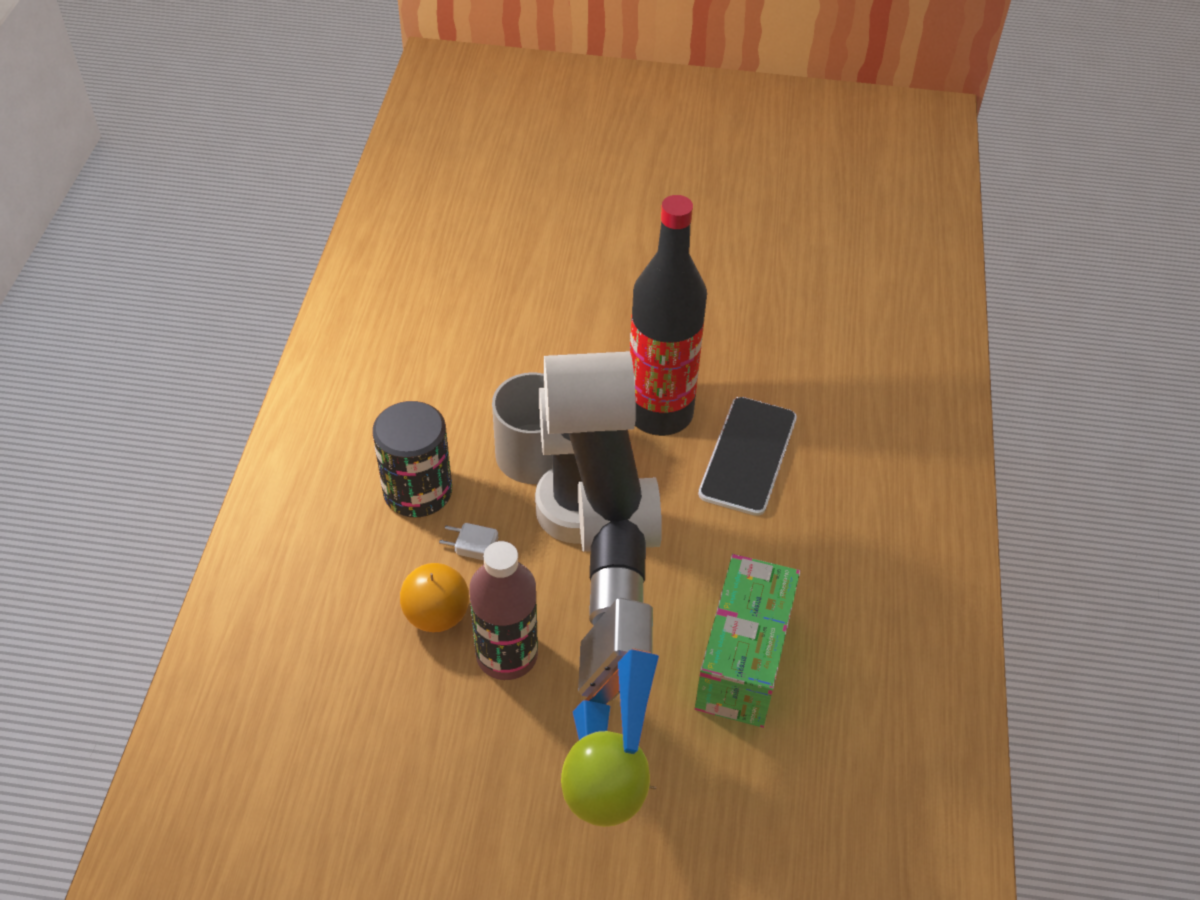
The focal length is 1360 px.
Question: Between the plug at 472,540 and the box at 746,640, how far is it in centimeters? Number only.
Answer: 31

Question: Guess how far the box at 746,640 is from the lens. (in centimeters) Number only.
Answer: 126

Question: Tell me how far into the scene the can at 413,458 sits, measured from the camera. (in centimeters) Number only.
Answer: 135

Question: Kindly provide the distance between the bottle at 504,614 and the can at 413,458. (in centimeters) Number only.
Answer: 21

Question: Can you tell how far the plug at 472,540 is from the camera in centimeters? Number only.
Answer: 140

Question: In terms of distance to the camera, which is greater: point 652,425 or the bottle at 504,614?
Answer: point 652,425

